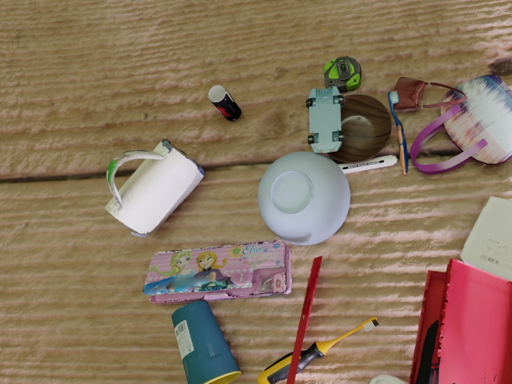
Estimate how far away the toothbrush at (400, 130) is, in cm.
76.9
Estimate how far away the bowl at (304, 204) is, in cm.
74.9
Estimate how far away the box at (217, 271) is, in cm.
76.1
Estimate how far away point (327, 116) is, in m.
0.760
